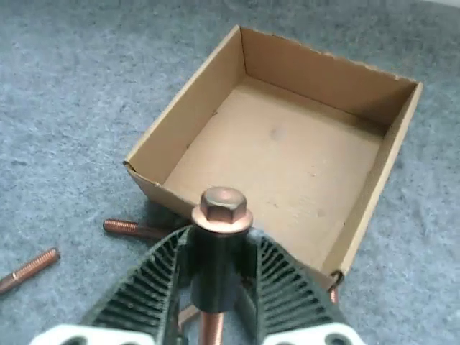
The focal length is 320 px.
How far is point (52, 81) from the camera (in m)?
0.327
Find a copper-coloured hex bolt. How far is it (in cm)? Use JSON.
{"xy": [52, 255], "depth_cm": 23.6}
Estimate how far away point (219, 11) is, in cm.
36.4
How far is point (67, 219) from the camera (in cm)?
25.5
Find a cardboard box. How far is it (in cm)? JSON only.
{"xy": [290, 123], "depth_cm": 28.4}
